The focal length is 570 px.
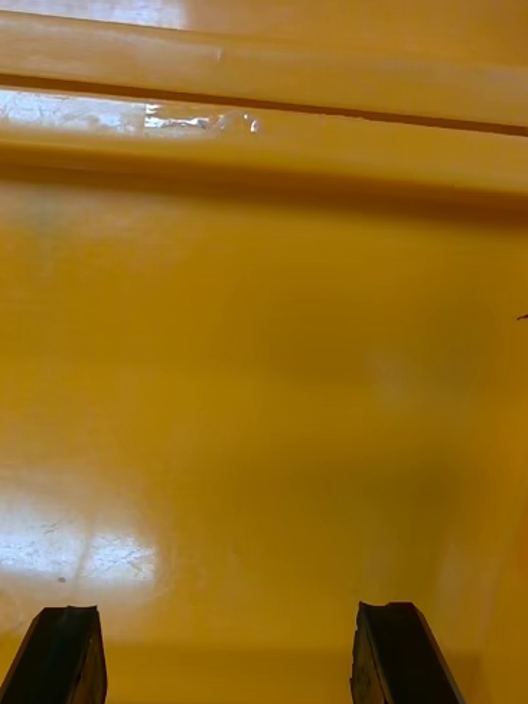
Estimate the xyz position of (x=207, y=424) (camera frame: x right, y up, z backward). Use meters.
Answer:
(-0.025, -0.032, -0.250)

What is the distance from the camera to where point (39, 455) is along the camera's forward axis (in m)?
0.247

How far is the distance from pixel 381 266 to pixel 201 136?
4.18 inches

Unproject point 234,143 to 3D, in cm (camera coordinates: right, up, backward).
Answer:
(-0.8, 5.8, -15.7)

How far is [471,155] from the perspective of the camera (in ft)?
0.533

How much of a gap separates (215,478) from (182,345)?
6.5cm

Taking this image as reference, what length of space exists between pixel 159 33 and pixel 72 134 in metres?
0.035

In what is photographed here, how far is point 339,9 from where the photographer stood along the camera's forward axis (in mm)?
207

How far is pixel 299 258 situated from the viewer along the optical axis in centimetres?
23.1

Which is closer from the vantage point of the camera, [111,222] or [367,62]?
[367,62]

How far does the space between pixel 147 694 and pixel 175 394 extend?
0.169 metres

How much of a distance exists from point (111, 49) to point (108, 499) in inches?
7.36

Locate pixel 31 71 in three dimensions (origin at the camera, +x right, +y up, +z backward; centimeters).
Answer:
(-6.1, 7.4, -14.6)

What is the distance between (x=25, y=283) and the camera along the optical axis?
0.738 feet

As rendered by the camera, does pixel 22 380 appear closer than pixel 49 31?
No

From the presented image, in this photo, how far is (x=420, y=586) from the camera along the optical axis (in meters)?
0.284

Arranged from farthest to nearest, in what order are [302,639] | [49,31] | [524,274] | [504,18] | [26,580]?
[302,639] → [26,580] → [524,274] → [504,18] → [49,31]

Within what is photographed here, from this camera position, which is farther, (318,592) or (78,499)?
(318,592)

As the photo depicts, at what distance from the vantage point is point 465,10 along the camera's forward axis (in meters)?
0.211

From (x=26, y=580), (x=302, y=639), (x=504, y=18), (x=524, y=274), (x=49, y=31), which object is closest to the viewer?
(x=49, y=31)

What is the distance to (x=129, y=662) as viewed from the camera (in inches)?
11.19

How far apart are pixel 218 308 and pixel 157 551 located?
0.400 ft

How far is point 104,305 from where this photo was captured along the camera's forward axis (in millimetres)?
230
